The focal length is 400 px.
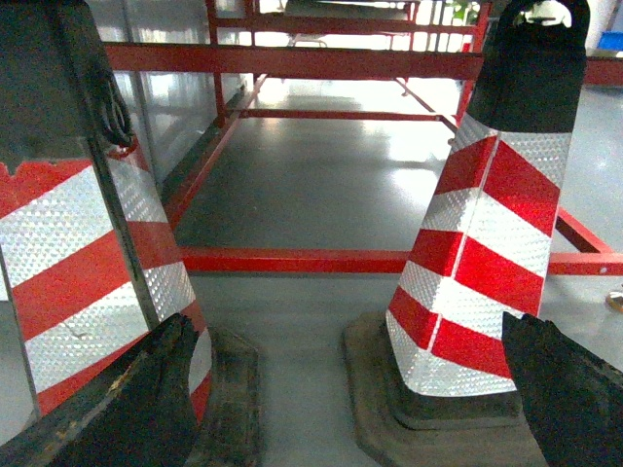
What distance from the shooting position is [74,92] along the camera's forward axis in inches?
12.92

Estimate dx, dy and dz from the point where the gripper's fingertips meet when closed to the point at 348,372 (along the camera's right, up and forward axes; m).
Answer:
(0.044, -0.226, 0.652)

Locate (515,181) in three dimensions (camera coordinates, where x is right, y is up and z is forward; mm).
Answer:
(235, 74, 476)

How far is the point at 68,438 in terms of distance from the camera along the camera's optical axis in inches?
2.45

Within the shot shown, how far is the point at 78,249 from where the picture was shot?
1.264ft

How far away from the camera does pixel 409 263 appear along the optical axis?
0.658 meters

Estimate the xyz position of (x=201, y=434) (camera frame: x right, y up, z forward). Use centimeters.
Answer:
(-16.9, -27.3, 55.6)

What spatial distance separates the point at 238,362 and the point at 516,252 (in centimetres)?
50.9

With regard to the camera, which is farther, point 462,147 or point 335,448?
point 335,448

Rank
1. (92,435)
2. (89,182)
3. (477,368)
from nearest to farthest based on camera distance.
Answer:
(92,435) → (89,182) → (477,368)

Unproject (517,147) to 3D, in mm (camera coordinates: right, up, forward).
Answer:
(229, 112, 460)

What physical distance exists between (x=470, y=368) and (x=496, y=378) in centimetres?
4.9

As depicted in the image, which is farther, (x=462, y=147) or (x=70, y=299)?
(x=462, y=147)

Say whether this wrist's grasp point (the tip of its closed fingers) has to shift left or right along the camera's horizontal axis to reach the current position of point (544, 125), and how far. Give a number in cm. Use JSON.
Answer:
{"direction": "right", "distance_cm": 24.6}

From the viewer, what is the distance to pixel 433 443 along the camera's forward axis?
2.012ft

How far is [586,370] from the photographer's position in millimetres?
76

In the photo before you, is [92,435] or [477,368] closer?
[92,435]

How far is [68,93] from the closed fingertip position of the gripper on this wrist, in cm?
34.7

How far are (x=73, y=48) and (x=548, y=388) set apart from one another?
39.0 cm

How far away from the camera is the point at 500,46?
0.441 meters

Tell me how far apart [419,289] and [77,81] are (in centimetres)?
50.3

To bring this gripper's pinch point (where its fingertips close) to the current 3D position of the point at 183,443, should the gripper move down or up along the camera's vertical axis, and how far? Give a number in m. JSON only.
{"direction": "down", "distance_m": 0.024}

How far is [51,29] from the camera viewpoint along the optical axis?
30.5 cm

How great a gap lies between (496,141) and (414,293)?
0.270 m

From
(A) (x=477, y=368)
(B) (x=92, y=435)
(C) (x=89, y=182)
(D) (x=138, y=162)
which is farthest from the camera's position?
(A) (x=477, y=368)

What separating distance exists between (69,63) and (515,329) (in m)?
0.371

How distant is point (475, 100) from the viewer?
1.589 ft
